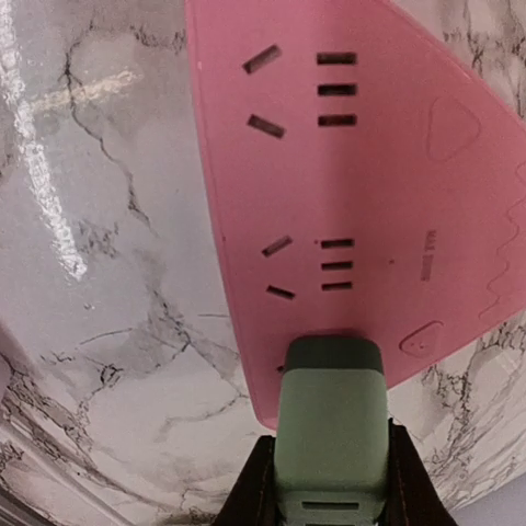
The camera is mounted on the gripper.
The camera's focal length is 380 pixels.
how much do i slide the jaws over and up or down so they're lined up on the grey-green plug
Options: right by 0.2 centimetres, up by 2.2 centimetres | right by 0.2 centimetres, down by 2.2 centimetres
right by 0.2 centimetres, up by 2.2 centimetres

